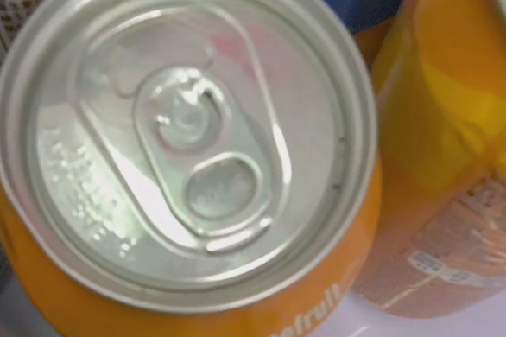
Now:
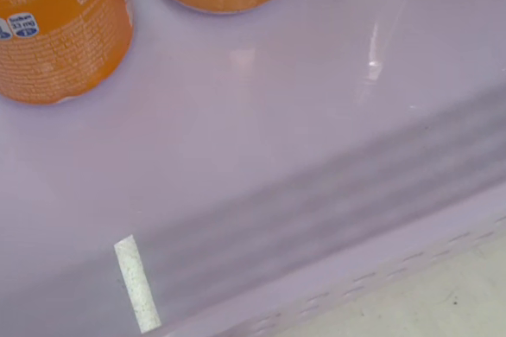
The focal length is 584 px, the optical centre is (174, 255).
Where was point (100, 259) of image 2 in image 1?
out of view
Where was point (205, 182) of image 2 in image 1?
out of view
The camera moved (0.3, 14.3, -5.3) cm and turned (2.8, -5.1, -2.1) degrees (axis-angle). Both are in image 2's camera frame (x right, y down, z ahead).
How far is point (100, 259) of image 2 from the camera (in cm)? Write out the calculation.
In image 1: out of view, so can't triangulate
Depth by eye: about 20.8 cm
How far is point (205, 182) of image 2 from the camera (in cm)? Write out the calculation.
In image 1: out of view, so can't triangulate
Depth by eye: about 21.5 cm
